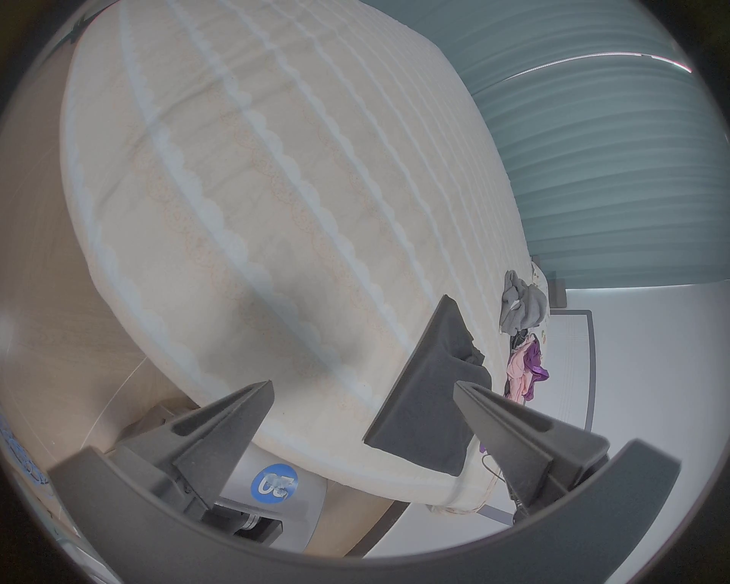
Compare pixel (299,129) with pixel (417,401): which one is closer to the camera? pixel (299,129)
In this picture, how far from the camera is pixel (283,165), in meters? 0.140
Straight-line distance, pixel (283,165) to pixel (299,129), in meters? 0.048
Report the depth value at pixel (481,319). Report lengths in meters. 0.384
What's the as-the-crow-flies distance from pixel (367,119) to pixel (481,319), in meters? 0.415
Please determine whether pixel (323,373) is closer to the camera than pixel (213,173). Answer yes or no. no
